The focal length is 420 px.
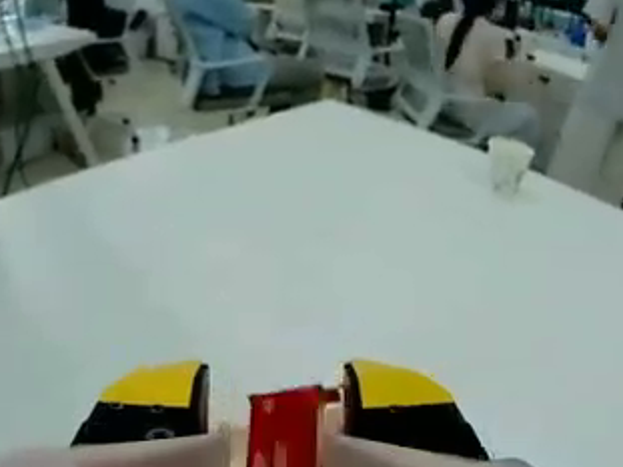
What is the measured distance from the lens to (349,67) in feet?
7.07

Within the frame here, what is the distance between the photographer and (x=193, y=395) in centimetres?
8.9

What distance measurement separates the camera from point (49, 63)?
1.56m

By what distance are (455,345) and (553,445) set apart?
137 mm

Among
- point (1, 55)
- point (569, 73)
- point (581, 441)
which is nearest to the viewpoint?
point (581, 441)

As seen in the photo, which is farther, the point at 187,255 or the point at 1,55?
the point at 1,55

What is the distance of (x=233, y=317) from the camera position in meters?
0.38

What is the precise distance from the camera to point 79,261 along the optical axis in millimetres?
408

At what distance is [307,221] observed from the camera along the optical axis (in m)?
0.53

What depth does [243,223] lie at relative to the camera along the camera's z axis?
50.9 centimetres

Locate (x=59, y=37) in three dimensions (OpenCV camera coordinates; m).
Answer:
(-1.234, -0.926, 1.641)

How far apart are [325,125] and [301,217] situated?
1.116ft

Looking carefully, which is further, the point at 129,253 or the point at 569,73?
the point at 569,73

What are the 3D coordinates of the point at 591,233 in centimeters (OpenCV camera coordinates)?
(43.3, 1.7, 55.5)

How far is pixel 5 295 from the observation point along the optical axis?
0.34 meters

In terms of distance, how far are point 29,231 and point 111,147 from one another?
2138 millimetres

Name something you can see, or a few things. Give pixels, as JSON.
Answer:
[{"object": "red packet", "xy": [283, 447]}]

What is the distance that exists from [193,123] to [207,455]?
302.9cm
